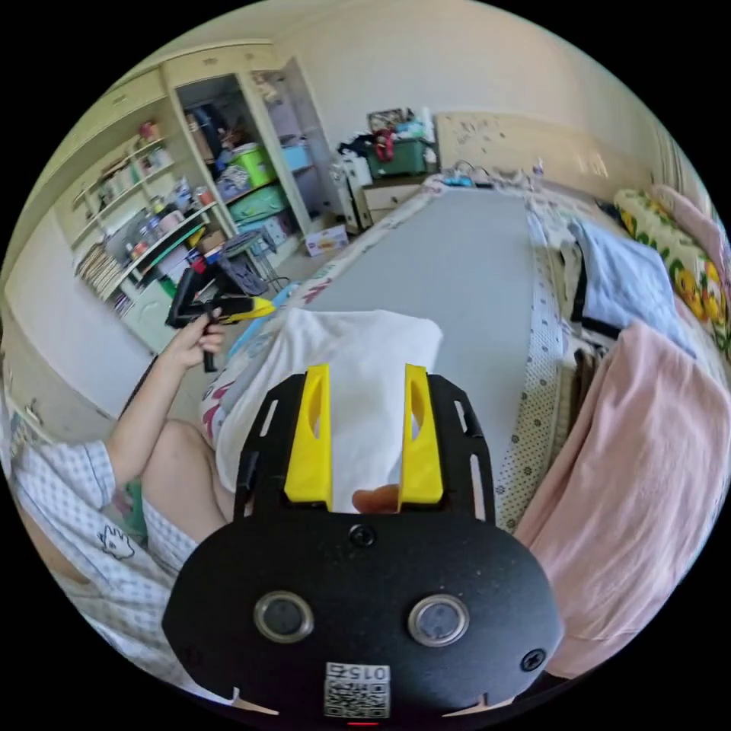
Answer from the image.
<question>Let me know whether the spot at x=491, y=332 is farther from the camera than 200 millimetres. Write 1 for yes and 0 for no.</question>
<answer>1</answer>
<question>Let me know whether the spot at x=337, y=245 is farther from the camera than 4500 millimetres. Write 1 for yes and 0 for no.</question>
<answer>0</answer>
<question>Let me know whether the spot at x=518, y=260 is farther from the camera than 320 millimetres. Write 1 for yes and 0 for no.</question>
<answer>1</answer>
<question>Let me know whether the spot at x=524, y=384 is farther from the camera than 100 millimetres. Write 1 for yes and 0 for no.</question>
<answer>1</answer>
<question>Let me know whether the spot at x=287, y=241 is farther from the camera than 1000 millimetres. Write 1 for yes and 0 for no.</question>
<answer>1</answer>
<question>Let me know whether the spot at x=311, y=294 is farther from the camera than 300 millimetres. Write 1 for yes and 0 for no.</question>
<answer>1</answer>
